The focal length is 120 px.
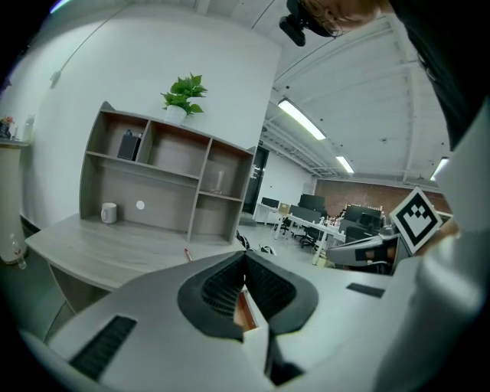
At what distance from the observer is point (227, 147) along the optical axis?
0.592 m

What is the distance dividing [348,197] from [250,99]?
16.522 ft

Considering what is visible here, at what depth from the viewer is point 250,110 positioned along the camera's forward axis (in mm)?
704

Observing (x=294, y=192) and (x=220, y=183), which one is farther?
(x=294, y=192)

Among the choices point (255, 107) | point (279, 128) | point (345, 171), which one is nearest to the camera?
point (255, 107)

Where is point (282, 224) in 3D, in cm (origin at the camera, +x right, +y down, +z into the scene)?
(126.6, 95.4, 363.2)

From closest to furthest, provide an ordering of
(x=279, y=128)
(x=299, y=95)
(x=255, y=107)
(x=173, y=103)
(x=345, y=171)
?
1. (x=173, y=103)
2. (x=255, y=107)
3. (x=299, y=95)
4. (x=279, y=128)
5. (x=345, y=171)

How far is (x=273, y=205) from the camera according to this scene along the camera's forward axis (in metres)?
3.224

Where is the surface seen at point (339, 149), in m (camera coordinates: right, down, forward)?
(2.667, -1.298, 2.571)

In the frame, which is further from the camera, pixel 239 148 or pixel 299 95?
pixel 299 95

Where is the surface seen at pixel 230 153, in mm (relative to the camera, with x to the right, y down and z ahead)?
(-84, -262, 686)

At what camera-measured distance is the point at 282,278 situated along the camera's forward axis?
59 millimetres

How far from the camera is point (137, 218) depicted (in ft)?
1.674

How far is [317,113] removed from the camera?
5.687ft

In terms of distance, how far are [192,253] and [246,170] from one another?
0.523 metres

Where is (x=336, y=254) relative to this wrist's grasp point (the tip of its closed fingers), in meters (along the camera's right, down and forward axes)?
(0.141, 0.041, 0.034)

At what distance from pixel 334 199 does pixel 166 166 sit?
5.496 metres

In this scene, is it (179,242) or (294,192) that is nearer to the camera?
(179,242)

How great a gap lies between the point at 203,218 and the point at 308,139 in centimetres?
325.4

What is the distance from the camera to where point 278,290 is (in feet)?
0.198

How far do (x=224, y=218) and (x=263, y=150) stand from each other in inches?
137.64

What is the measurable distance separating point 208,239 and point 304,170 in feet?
16.367

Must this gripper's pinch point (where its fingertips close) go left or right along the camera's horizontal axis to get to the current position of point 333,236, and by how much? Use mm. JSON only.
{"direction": "right", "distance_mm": 1680}

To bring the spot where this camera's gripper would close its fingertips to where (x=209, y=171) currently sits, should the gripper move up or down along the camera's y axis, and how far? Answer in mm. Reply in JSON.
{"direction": "up", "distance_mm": 200}

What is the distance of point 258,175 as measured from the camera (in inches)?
150.57

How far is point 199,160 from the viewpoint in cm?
61.6

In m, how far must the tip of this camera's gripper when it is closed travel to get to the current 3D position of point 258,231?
3.376
